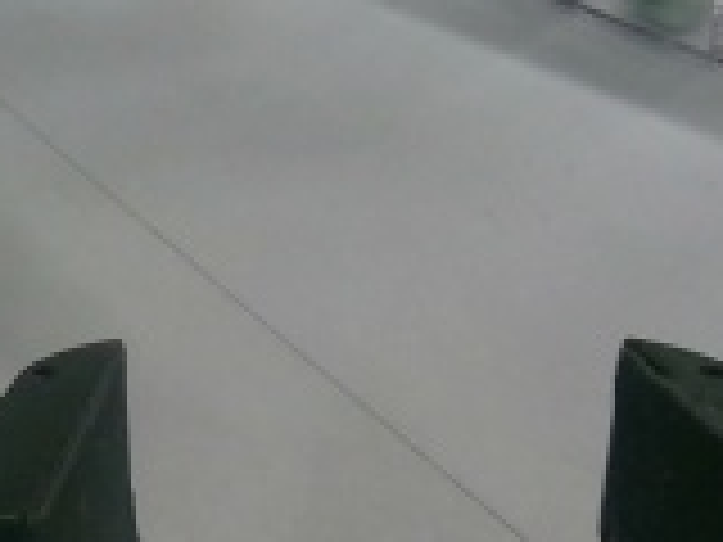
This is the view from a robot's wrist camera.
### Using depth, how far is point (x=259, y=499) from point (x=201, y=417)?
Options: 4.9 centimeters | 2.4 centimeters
2.4 centimeters

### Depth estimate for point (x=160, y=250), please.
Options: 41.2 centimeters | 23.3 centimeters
23.3 centimeters

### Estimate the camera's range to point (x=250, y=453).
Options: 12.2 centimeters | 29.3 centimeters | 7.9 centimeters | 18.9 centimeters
18.9 centimeters

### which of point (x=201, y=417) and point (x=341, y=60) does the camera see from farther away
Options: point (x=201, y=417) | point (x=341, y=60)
point (x=341, y=60)

